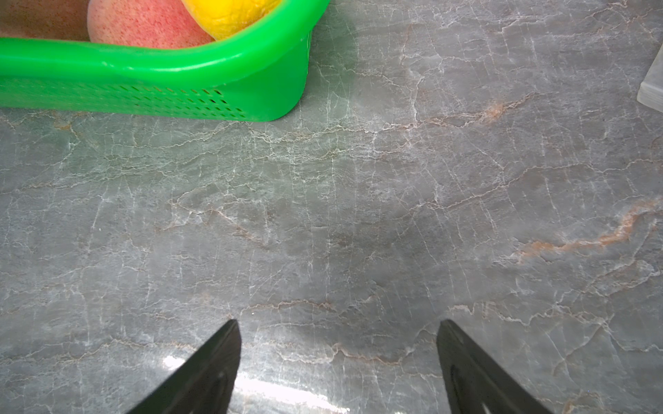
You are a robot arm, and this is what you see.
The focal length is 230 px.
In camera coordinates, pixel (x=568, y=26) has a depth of 198 mm.
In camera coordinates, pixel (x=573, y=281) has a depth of 154 mm.
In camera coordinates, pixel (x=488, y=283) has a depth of 157 mm.
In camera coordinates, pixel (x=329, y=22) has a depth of 212 mm.
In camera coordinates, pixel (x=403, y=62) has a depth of 199 mm.
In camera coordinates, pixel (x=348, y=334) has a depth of 155 mm.
